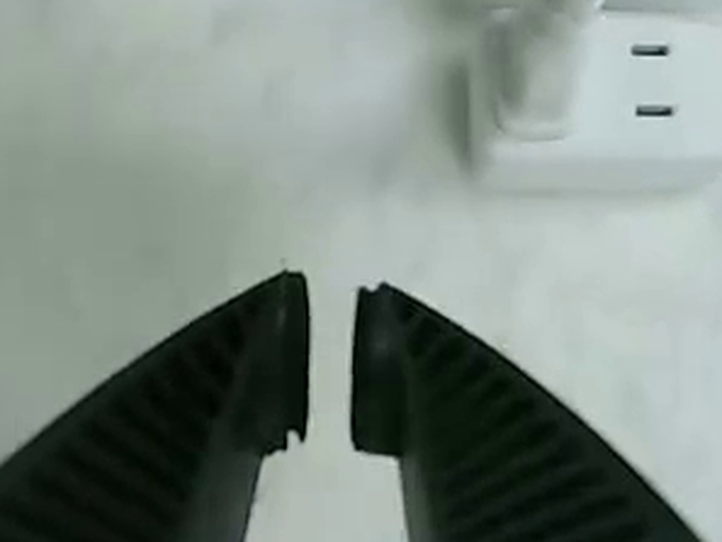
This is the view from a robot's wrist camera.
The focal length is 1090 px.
Distance of the white plug near (557, 32) from camera < 9.9 cm? no
How far is pixel (640, 25) from where the picture was taken? About 20.4 cm from the camera.
Depth check: is pixel (96, 514) in front of pixel (200, 168) from the camera's point of view? yes
Which object lies further away from the lens, pixel (516, 18) or pixel (540, 416)? Pixel (516, 18) is the more distant one.
